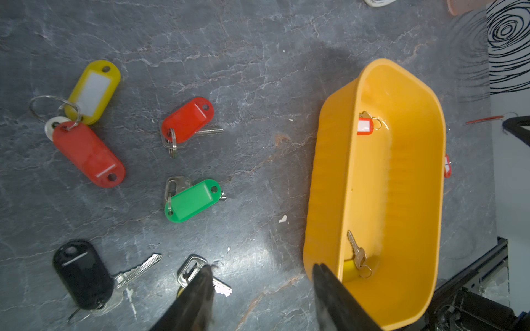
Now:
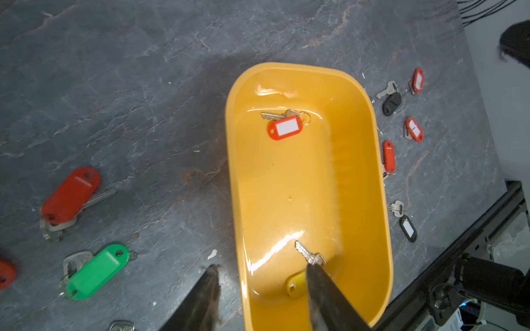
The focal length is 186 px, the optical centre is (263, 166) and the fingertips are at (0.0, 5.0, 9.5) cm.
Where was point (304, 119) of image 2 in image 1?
[375, 124]
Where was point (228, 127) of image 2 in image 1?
[357, 98]
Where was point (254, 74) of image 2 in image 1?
[379, 65]
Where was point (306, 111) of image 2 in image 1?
[379, 117]
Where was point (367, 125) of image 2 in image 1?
[437, 143]
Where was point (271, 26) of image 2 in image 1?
[364, 36]
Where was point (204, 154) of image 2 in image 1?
[296, 125]
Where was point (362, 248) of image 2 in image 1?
[405, 252]
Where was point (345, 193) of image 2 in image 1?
[395, 200]
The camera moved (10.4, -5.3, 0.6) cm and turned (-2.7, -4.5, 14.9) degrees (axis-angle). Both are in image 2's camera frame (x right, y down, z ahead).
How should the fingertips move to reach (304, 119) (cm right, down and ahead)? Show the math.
Match in image 1: (375, 124)
Lens distortion: small
With the camera's turn undone = (375, 124) rotated by (2.7, 4.5, -14.9) degrees = (381, 81)
Shift in x = 381 − 304 = 77 px
Pixels from centre = 381 − 263 = 118 px
Depth = (focal length × move right − pixels from centre × move ahead) / shift = (186 × 10.4 − 118 × 0.6) / 77 = (1934.4 − 70.8) / 77 = 1863.6 / 77 = 24.2 cm
Right of the camera ≈ 5.4 cm
Down from the camera ≈ -5.8 cm
From the fingertips = (right, down, depth) − fingertips = (5.4, -5.8, 24.2) − (0.0, 5.0, 9.5) = (5.4, -10.8, 14.7) cm
If I closed now, would that point be between the fingertips? no
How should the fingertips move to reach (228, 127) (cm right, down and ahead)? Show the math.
Match in image 1: (357, 98)
Lens distortion: small
With the camera's turn undone = (357, 98) rotated by (2.7, 4.5, -14.9) degrees = (355, 59)
Shift in x = 355 − 228 = 127 px
Pixels from centre = 355 − 263 = 92 px
Depth = (focal length × move right − pixels from centre × move ahead) / shift = (186 × 10.4 − 92 × 0.6) / 127 = (1934.4 − 55.2) / 127 = 1879.2 / 127 = 14.8 cm
Right of the camera = (x − centre x) × depth / focal length = (228 − 263) × 14.8 / 186 = -2.8 cm
Down from the camera = (y − centre y) × depth / focal length = (127 − 166) × 14.8 / 186 = -3.1 cm
From the fingertips = (right, down, depth) − fingertips = (-2.8, -3.1, 14.8) − (0.0, 5.0, 9.5) = (-2.8, -8.1, 5.3) cm
If I closed now, would that point be between the fingertips? no
